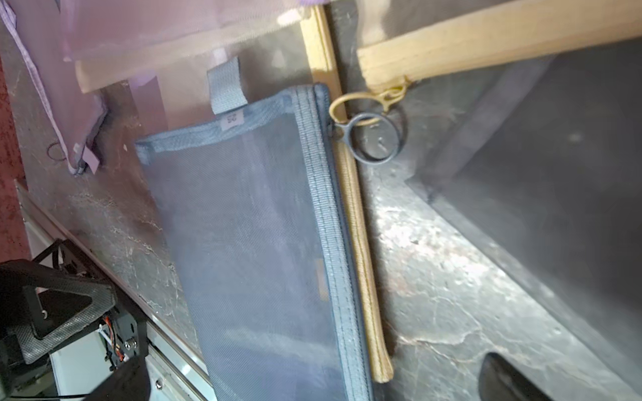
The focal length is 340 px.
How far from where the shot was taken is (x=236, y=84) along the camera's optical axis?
15.7cm

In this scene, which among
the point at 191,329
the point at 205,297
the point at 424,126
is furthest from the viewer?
the point at 191,329

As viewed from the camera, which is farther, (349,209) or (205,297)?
(205,297)

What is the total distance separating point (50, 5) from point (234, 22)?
266 mm

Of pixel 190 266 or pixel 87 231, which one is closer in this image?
pixel 190 266

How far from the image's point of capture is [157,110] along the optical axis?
0.235m

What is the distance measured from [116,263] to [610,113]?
1.357 feet

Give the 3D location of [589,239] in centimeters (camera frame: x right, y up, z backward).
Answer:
(8.6, -1.1, -11.2)

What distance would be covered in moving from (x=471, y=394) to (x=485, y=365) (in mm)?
67

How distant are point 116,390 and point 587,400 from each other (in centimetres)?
15.2

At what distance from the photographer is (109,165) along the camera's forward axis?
31.1 centimetres

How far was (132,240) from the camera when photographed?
1.056 ft

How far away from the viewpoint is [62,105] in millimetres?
325

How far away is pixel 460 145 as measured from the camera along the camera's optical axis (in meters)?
0.126

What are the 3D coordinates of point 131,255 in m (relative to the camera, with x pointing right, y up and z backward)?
(-0.192, -0.051, -0.333)

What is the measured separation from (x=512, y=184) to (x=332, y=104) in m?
0.073

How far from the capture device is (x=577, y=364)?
0.407 ft

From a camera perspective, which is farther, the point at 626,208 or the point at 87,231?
the point at 87,231

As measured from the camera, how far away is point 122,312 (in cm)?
35.6

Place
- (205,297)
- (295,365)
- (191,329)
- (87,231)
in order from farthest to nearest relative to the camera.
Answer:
1. (87,231)
2. (191,329)
3. (205,297)
4. (295,365)

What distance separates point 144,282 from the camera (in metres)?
0.330

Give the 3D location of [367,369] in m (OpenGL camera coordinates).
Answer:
(0.021, -0.072, -0.159)

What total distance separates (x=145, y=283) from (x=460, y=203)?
31.0cm
